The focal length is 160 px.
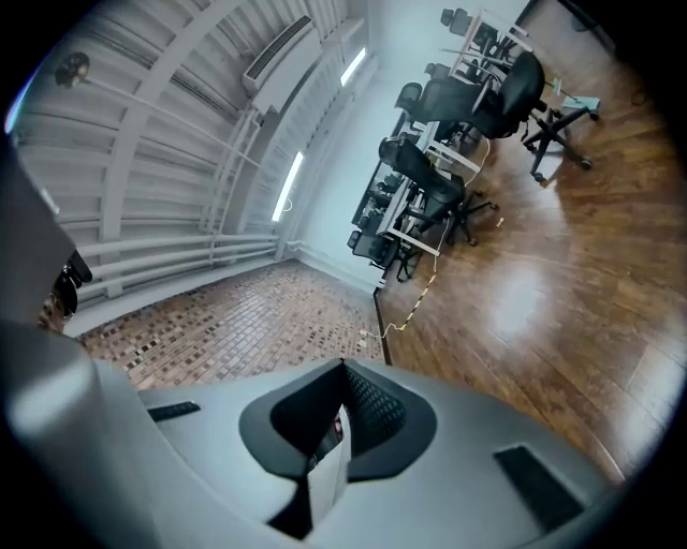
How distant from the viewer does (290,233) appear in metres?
3.363

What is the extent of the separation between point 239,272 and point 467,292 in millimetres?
2756

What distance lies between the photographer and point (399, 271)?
279.5 cm

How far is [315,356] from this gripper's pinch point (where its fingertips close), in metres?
1.534

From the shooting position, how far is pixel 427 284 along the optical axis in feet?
5.968

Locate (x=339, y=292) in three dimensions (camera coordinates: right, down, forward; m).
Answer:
(-0.032, 0.387, 3.234)

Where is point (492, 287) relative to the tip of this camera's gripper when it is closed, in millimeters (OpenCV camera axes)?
(1043, 50, 766)

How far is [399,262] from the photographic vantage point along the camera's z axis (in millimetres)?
3236

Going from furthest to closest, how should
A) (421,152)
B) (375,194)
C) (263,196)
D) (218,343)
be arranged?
1. (375,194)
2. (263,196)
3. (421,152)
4. (218,343)

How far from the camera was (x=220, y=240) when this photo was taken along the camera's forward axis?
1752 mm

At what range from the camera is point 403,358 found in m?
1.567

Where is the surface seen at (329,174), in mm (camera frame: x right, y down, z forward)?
(-284, -2292, 3411)

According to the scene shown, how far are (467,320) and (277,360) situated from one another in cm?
151.6

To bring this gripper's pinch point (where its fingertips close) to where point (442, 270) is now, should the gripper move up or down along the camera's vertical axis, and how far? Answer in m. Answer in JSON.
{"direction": "up", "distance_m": 0.078}

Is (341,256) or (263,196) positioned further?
(341,256)

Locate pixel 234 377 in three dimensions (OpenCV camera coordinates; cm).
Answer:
(-73.0, 72.1, 87.5)

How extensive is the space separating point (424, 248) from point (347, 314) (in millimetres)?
1482

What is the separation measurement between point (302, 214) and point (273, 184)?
0.936m

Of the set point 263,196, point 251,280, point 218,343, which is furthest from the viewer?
point 263,196

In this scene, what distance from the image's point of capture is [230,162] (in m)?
1.542

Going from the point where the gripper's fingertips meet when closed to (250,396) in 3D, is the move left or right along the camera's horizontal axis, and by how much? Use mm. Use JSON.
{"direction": "left", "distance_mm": 34}

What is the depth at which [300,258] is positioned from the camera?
398.9 cm

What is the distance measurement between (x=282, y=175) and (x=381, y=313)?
10.789ft

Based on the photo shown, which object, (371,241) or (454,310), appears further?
(371,241)

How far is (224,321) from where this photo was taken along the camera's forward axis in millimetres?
1290

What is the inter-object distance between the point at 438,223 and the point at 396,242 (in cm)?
117.5

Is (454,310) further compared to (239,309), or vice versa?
(239,309)
